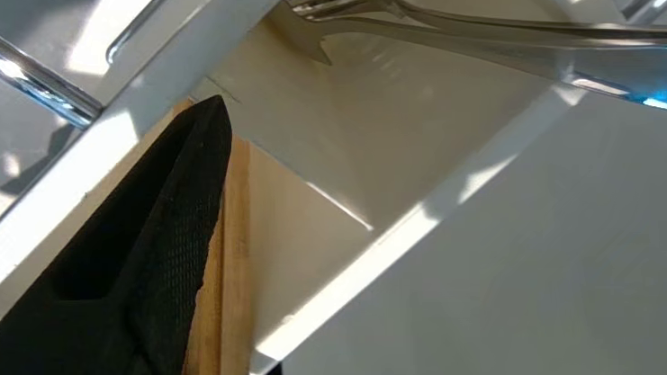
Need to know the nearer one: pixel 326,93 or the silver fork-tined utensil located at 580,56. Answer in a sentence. The nearer to the camera, of pixel 326,93 and the silver fork-tined utensil located at 580,56, is the silver fork-tined utensil located at 580,56.
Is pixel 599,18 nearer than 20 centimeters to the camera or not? Yes.
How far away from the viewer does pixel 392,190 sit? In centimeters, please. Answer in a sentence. From where the picture was taken, pixel 392,190 is about 15.7 centimeters away.
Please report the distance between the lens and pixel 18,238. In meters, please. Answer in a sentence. Relative to the camera, pixel 18,238 sits at a depth of 0.139 meters.
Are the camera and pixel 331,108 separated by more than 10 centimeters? Yes.
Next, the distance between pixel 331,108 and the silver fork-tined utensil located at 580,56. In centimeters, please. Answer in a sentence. The distance from pixel 331,108 to the silver fork-tined utensil located at 580,56 is 9.0 centimeters.
